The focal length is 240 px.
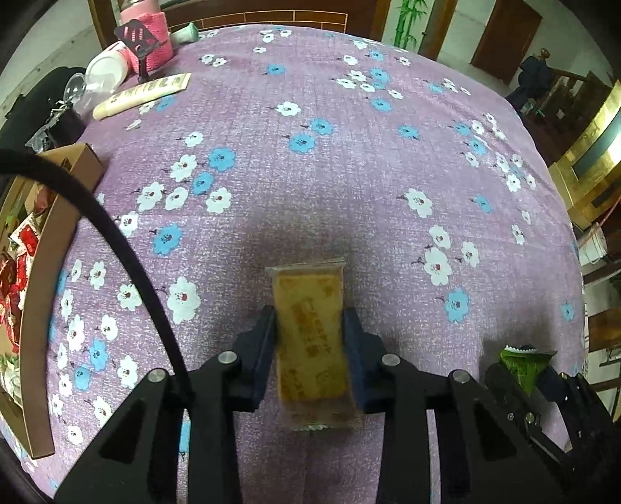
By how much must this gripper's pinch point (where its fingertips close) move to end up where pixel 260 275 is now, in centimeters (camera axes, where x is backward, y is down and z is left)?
(-0.5, -2.3, 2.7)

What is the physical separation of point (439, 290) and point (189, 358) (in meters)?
0.158

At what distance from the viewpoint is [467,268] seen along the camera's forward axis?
0.145m

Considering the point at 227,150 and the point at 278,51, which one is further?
the point at 278,51

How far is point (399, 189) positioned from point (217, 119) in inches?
6.78

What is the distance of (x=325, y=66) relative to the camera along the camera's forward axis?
0.771 feet

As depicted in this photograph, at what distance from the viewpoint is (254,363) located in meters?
0.077

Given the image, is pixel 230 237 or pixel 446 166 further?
pixel 446 166

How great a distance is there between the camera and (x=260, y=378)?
0.247ft

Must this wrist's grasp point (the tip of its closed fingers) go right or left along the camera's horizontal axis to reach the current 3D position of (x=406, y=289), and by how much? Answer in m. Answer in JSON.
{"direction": "right", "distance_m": 0.061}

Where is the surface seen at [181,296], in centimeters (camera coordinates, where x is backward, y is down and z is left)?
(-12.7, 2.4, 7.5)

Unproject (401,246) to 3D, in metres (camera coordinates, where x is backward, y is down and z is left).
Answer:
(-0.148, -0.006, -0.062)

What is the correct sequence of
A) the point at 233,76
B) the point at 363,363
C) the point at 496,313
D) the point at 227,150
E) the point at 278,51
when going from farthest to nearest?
the point at 278,51 > the point at 233,76 > the point at 227,150 > the point at 496,313 > the point at 363,363

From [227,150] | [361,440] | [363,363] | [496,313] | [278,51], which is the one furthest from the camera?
[278,51]

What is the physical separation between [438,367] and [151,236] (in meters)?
0.205

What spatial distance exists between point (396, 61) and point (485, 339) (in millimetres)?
376

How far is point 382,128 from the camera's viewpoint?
0.193m

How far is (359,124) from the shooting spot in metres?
0.192

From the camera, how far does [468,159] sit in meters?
0.190

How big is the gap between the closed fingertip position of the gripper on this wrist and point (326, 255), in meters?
0.038

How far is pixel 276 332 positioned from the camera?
0.362 feet

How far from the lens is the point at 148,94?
0.635 feet

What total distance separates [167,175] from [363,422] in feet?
0.707

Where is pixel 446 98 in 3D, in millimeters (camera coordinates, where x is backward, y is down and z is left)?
(-225, -209, -184)

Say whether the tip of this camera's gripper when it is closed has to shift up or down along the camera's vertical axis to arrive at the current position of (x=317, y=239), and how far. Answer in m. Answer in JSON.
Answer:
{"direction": "up", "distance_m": 0.045}

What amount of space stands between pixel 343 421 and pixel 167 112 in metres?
0.309

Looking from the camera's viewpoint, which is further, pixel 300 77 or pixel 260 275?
pixel 300 77
